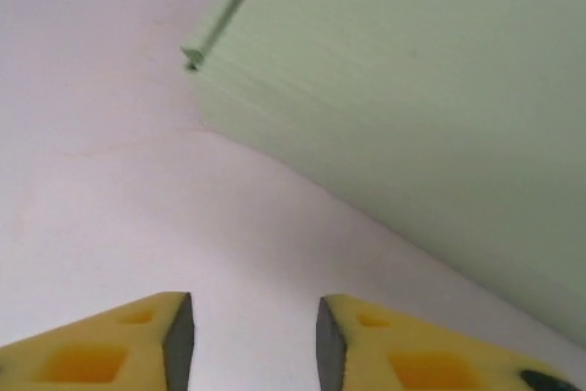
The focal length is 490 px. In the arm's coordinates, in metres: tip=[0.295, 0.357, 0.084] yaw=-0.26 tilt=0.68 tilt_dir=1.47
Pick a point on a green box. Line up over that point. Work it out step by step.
Green box: pixel (451, 55)
Where the gripper would land: (281, 285)
Error right in the picture ≈ 0.050 m
Error up in the picture ≈ 0.064 m
Picture right, in the arm's axes = (cos(yaw), sin(yaw)) = (cos(-0.26), sin(-0.26)) = (0.966, -0.257)
Picture up, in the arm's axes = (-sin(yaw), cos(yaw)) = (0.257, 0.966)
Move = error right × picture right + error up × picture up = 0.050 × (0.966, -0.257) + 0.064 × (0.257, 0.966) = (0.065, 0.049) m
Target = tip + move = (0.295, 0.357) + (0.065, 0.049) = (0.360, 0.406) m
Length of the move = √(0.065² + 0.049²) = 0.081 m
Lined up already (within 0.02 m)? 0.081 ≥ 0.02, so no
